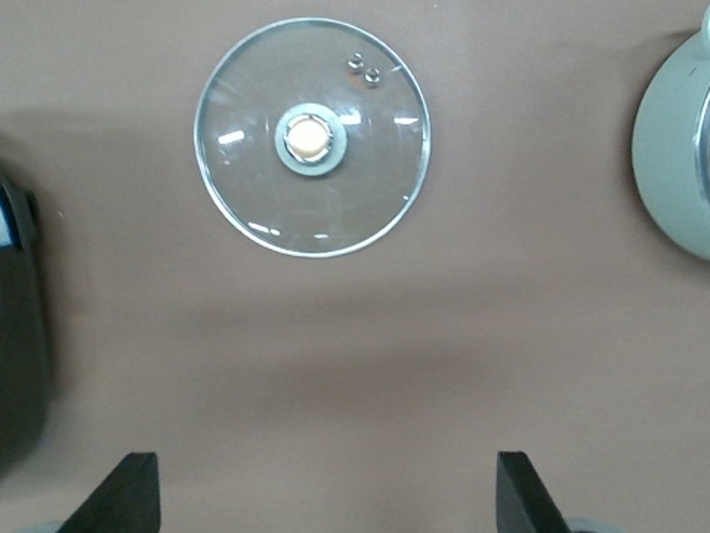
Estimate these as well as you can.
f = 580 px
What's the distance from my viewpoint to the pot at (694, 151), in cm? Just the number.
46.1

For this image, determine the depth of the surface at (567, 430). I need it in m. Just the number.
0.637

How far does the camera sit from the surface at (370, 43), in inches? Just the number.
22.2

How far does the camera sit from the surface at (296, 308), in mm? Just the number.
616

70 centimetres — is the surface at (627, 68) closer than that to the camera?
yes

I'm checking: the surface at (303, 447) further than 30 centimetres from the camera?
yes

